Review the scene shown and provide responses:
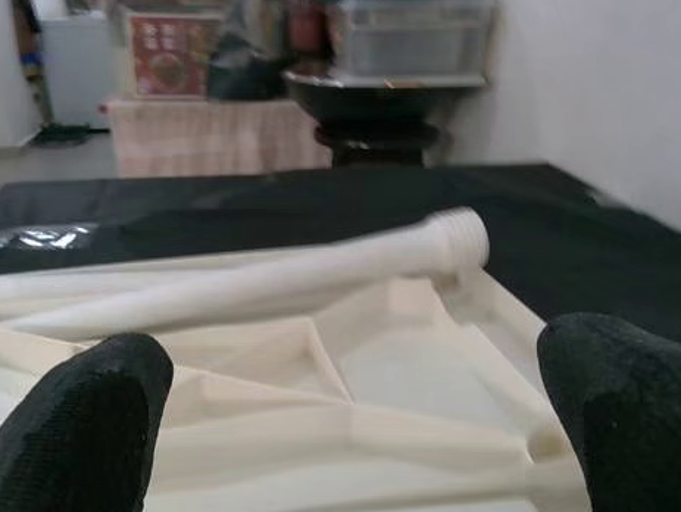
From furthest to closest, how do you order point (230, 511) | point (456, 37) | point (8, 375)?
point (456, 37) → point (8, 375) → point (230, 511)

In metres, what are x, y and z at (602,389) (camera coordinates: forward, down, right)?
(0.080, 0.018, 0.035)

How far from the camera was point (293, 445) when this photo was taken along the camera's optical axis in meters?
0.303

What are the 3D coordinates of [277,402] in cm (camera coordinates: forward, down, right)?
(33.4, 8.2, -3.6)

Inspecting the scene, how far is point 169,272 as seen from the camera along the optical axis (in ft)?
1.604

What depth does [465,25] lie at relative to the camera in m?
1.083

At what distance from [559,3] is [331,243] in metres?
0.571

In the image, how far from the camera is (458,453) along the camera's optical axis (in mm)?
306

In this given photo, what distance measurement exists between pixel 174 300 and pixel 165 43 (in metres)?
1.050

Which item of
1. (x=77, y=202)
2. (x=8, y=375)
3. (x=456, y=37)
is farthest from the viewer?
(x=456, y=37)

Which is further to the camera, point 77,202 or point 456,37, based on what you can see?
point 456,37

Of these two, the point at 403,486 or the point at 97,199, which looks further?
the point at 97,199

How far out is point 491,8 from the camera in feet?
3.579

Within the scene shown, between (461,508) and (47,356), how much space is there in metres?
0.269

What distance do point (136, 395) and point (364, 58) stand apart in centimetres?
106.6

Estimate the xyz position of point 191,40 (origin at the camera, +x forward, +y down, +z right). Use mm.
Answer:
(1306, -465, -322)

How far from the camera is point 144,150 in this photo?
4.443 feet

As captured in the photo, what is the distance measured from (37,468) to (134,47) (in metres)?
1.391

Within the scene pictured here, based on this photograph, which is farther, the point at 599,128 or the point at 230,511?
the point at 599,128

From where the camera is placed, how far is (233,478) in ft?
0.913

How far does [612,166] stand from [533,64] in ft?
0.840

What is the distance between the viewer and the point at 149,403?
0.088m

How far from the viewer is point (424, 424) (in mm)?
322
